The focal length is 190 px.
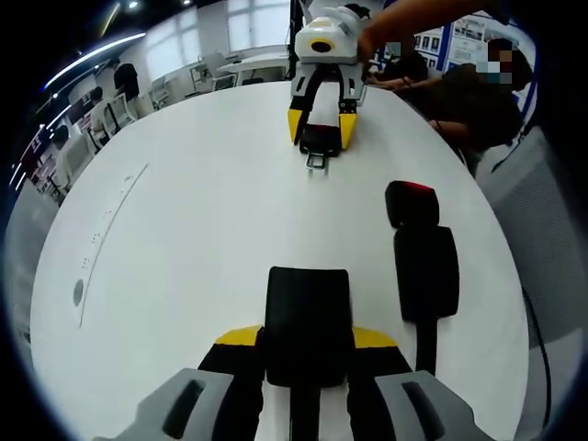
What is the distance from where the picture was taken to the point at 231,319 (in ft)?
0.414

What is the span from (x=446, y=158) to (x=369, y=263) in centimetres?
26.0

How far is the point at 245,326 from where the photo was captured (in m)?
0.124

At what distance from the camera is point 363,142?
250 mm

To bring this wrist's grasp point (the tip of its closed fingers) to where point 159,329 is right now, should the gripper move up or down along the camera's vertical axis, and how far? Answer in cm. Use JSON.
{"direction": "down", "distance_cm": 2.1}

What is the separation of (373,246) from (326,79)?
0.254 metres

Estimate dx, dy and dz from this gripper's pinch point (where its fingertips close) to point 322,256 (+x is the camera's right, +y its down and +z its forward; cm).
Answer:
(1.2, -4.1, 3.8)

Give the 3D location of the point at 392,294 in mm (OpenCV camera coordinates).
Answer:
(69, 46, 134)

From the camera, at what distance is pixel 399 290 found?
13.1cm

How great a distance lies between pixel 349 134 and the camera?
210mm

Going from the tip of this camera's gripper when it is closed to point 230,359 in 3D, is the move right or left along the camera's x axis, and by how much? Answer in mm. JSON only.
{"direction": "left", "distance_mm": 35}

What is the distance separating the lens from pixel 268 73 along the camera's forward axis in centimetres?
168.3

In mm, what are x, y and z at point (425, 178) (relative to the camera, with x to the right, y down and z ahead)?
(159, -72, 210)

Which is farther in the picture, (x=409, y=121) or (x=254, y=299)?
(x=409, y=121)

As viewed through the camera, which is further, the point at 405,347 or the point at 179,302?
the point at 179,302

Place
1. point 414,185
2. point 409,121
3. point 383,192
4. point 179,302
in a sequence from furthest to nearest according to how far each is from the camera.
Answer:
point 409,121
point 383,192
point 414,185
point 179,302

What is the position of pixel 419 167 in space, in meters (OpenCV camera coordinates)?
(0.160, -0.091, 0.222)

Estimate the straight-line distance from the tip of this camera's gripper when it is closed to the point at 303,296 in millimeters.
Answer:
29

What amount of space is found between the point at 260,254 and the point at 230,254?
0.027 m

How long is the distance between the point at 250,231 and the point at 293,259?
0.154 ft

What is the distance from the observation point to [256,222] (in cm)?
17.3

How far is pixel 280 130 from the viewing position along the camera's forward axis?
27.0 cm

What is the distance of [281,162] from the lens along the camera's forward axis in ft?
0.727

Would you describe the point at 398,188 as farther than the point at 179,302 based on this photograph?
Yes

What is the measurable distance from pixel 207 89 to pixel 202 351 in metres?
4.284

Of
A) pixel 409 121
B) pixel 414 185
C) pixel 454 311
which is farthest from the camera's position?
pixel 409 121

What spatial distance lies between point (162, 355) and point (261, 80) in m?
2.338
